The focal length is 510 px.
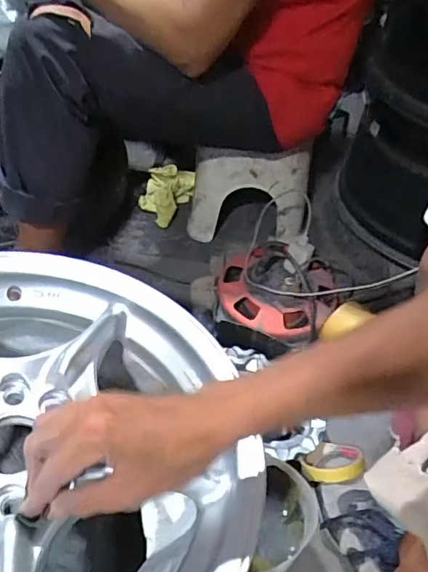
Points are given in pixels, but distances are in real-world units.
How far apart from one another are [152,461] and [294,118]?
2.121 ft

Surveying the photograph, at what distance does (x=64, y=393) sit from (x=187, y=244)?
2.086 feet

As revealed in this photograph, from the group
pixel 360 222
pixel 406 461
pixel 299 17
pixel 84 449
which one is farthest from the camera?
pixel 360 222

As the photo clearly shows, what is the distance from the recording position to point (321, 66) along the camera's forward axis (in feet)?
2.59

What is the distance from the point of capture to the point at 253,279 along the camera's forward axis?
0.88 meters

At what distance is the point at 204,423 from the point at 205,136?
23.05 inches

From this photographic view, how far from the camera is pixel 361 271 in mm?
1045

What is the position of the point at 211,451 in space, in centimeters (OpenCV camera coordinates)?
(-0.2, 11.4, 34.0)

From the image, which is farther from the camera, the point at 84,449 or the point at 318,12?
the point at 318,12

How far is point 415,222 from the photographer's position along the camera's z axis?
0.99 meters

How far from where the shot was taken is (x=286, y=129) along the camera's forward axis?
2.731 ft

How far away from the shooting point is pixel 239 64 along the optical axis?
73.7 centimetres

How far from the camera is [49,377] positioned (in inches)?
17.76

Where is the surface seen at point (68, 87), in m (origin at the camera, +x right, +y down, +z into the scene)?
(-0.187, -0.251, 0.648)

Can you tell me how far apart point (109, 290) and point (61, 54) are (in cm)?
30.9

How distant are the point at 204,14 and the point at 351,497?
2.112 ft

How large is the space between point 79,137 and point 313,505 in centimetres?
57.2

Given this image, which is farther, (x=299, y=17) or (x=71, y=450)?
(x=299, y=17)

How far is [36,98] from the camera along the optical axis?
653 mm

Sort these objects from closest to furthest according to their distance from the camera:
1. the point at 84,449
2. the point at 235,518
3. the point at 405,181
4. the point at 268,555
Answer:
1. the point at 84,449
2. the point at 235,518
3. the point at 268,555
4. the point at 405,181

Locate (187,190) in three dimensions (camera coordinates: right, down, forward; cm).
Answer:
(-6.2, -21.1, 115.4)

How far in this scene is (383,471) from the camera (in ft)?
1.63

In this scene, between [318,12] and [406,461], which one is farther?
[318,12]
